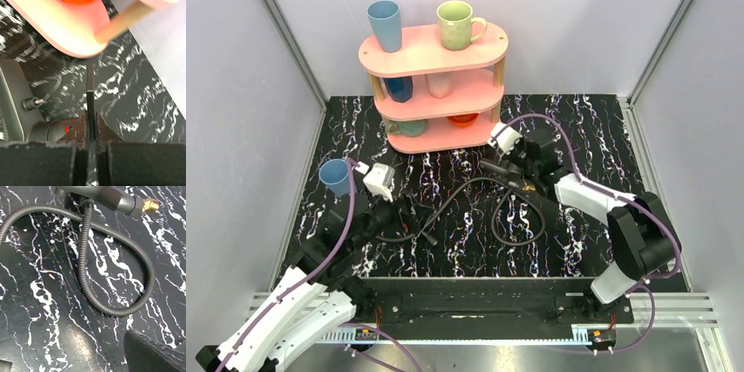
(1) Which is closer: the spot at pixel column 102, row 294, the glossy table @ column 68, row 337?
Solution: The glossy table @ column 68, row 337.
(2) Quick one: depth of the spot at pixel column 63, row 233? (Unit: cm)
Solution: 46 cm.
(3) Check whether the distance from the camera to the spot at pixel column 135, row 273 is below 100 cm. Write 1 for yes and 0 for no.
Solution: 1
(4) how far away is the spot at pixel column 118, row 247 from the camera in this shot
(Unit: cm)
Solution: 51 cm.
